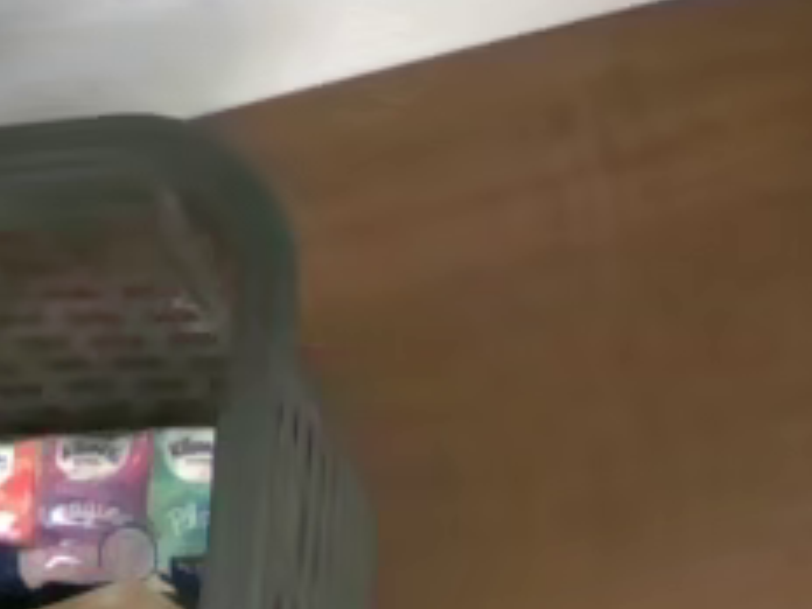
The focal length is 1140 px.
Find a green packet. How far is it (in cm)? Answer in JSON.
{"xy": [176, 446], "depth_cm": 51.6}
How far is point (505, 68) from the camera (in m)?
0.715
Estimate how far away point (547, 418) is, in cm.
60.2
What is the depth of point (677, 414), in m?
0.594
